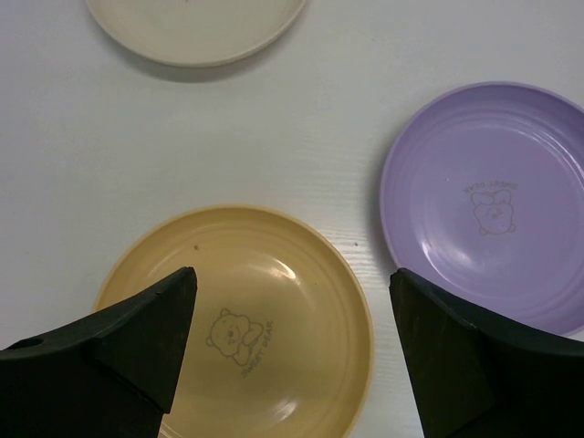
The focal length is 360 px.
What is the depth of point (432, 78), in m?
0.306
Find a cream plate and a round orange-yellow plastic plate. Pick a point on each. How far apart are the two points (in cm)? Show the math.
Cream plate: at (175, 32), depth ≈ 30.5 cm
Round orange-yellow plastic plate: at (278, 356), depth ≈ 26.4 cm
Gap in the image plane ≈ 27.7 cm
Depth gap = 30.5 - 26.4 = 4.1 cm
Distance = √(gap in the image plane² + depth gap²) = √(27.7² + 4.1²) = 28.0 cm
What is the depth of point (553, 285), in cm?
27.5
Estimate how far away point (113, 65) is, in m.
0.303
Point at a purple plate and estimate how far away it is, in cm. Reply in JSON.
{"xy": [484, 178], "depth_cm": 28.8}
